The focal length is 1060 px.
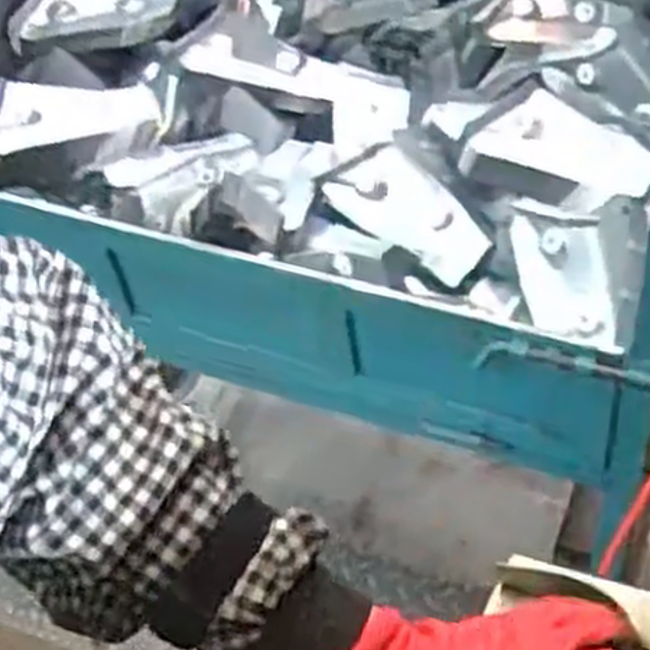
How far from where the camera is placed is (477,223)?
1165 millimetres

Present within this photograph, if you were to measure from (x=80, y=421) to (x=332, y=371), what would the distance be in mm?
746

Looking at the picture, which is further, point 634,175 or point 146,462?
point 634,175

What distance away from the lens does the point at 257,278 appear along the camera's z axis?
1104 millimetres

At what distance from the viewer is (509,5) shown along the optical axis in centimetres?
132.4

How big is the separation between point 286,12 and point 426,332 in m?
0.644

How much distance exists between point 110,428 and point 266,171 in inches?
32.97

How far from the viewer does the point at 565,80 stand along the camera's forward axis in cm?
125.6

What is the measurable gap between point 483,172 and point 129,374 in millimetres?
773

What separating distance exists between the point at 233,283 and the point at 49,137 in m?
0.319

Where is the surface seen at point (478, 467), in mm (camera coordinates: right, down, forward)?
(243, 223, 1645)

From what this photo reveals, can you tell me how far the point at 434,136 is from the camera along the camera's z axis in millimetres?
1214

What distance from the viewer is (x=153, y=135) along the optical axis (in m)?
1.283

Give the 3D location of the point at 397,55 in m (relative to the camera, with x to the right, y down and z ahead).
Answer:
(0.095, -0.345, 1.349)

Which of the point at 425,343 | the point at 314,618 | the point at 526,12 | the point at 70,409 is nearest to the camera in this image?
the point at 70,409

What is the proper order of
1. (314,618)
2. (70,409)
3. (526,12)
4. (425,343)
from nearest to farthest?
(70,409) → (314,618) → (425,343) → (526,12)

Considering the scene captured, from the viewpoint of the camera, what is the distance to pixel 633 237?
1.062m

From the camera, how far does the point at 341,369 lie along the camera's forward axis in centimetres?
115.1

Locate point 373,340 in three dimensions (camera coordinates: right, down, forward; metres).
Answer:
(0.052, 0.016, 1.099)

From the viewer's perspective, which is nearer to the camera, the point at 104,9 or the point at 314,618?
the point at 314,618

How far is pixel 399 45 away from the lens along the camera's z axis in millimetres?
1348

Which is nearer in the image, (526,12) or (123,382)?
(123,382)

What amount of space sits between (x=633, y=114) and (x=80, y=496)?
3.209ft
